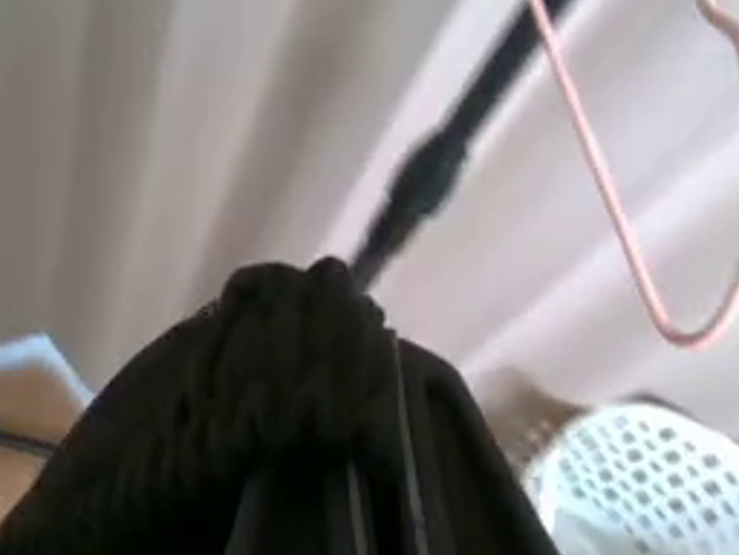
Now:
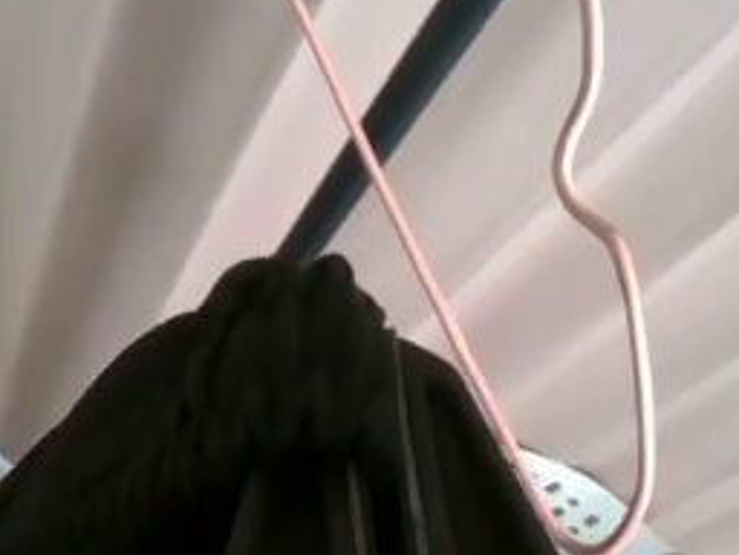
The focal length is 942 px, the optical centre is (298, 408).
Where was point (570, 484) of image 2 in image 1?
[723, 454]
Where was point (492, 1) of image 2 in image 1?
out of view
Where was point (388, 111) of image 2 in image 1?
out of view
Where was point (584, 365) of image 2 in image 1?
out of view
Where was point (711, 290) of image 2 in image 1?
out of view
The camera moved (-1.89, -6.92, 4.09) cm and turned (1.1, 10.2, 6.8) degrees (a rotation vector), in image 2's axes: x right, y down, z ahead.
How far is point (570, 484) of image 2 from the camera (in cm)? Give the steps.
Same point in image 1: (723, 454)
Lens distortion: small
Corrected for the turn = (723, 454) rotated by (-1.1, -10.2, -6.8) degrees = (538, 431)
Shift in y = 431 − 484 = -53 px
Pixels from centre = 431 − 408 = 23 px
Depth = (focal length × move down − pixels from centre × move ahead) / shift = (942 × (-6.92) − 23 × 4.09) / (-53) = (-6518.64 − 94.07) / (-53) = -6612.71 / (-53) = 124.8 cm
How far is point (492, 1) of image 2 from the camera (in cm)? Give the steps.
Same point in image 1: out of view, so can't triangulate
Estimated depth ≈ 32.8 cm
